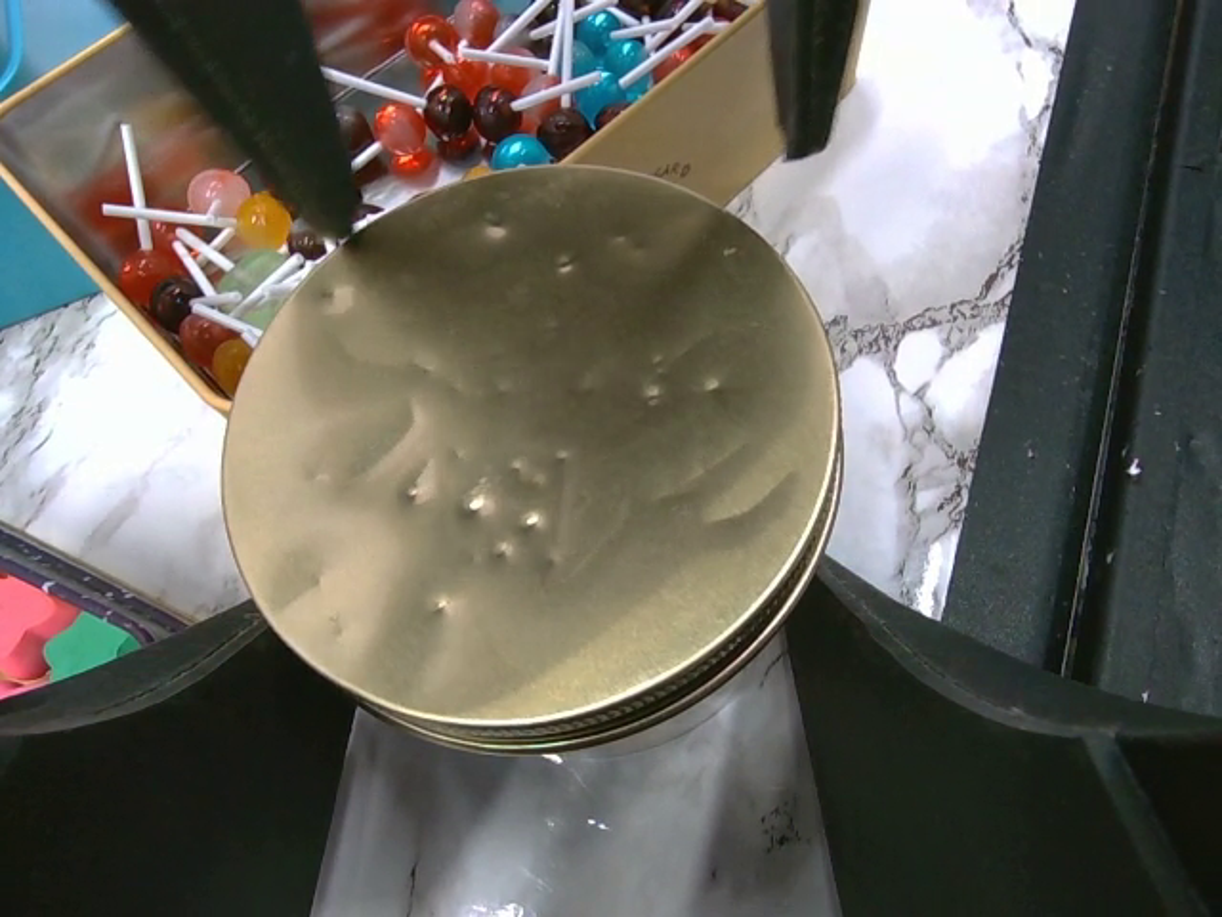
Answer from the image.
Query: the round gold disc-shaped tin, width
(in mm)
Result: 78
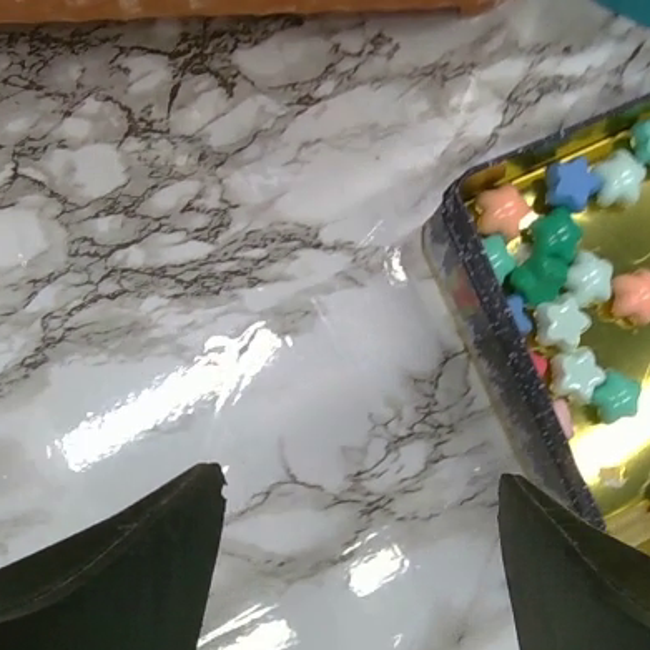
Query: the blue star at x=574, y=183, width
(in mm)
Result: 22
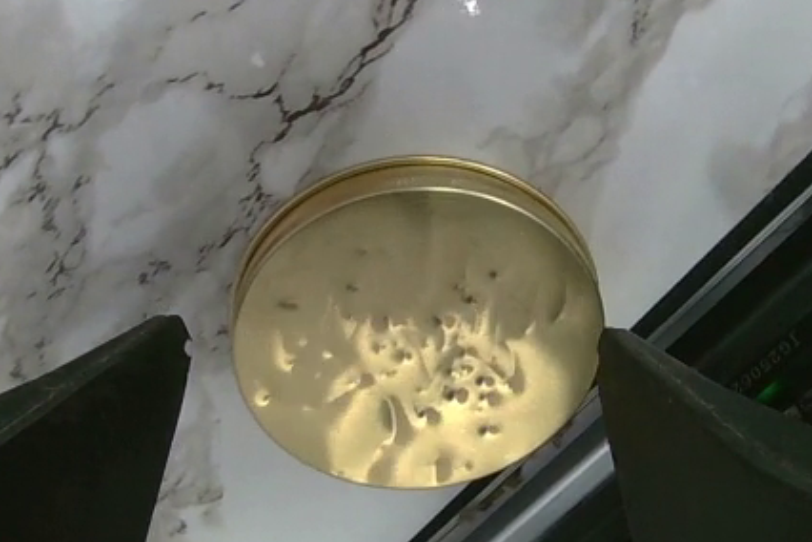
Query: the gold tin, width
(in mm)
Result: 79
